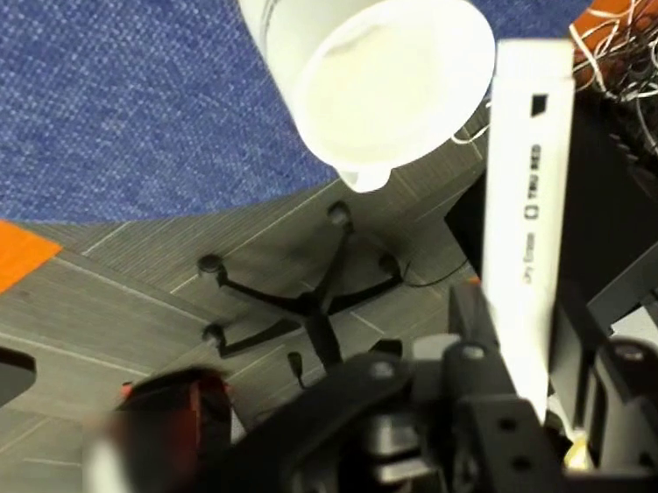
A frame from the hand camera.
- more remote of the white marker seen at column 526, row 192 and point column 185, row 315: point column 185, row 315
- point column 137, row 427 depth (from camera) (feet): 7.1
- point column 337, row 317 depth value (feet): 7.3
